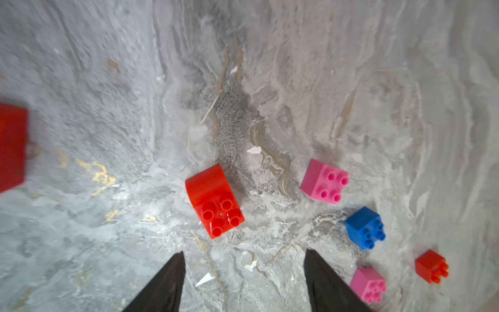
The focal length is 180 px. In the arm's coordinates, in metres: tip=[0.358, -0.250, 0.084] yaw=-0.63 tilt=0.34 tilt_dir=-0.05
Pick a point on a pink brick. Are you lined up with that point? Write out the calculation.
Pink brick: pixel (324, 181)
Where the gripper would land: (229, 213)
Offset right in the image ≈ 0.087 m
Offset up in the image ≈ 0.014 m
Image right, in the arm's axes = (cos(yaw), sin(yaw)) = (cos(-0.63), sin(-0.63)) = (0.808, -0.589)
Image up, in the arm's axes = (-sin(yaw), cos(yaw)) = (0.589, 0.808)
Move = offset right * image right + offset up * image up = 0.087 * (0.808, -0.589) + 0.014 * (0.589, 0.808) = (0.079, -0.040) m
Target = tip + move = (0.358, -0.250) + (0.079, -0.040) = (0.437, -0.290) m
Distance to move = sqrt(0.079^2 + (-0.040)^2) = 0.089 m
Lined up (within 0.02 m)? 0.089 >= 0.02, so no
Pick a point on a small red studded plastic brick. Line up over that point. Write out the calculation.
Small red studded plastic brick: pixel (210, 193)
Where the gripper would land: (229, 213)
Offset right in the image ≈ -0.013 m
Offset up in the image ≈ 0.015 m
Image right, in the arm's axes = (cos(yaw), sin(yaw)) = (cos(-0.63), sin(-0.63)) = (0.808, -0.589)
Image up, in the arm's axes = (-sin(yaw), cos(yaw)) = (0.589, 0.808)
Move = offset right * image right + offset up * image up = -0.013 * (0.808, -0.589) + 0.015 * (0.589, 0.808) = (-0.002, 0.020) m
Target = tip + move = (0.358, -0.250) + (-0.002, 0.020) = (0.356, -0.230) m
Distance to move = sqrt((-0.002)^2 + 0.020^2) = 0.02010 m
Lined up already (within 0.02 m)? 0.02010 >= 0.02, so no
